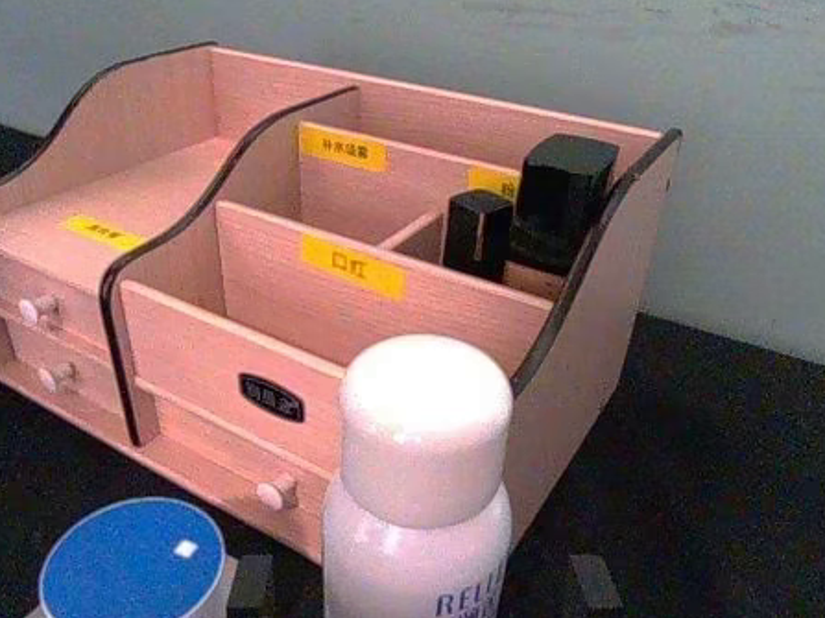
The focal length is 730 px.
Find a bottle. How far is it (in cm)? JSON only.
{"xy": [418, 506], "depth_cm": 14.3}
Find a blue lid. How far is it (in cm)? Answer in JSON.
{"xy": [139, 565], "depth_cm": 21.7}
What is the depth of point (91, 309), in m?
0.313
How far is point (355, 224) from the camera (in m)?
0.358
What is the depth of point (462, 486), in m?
0.142
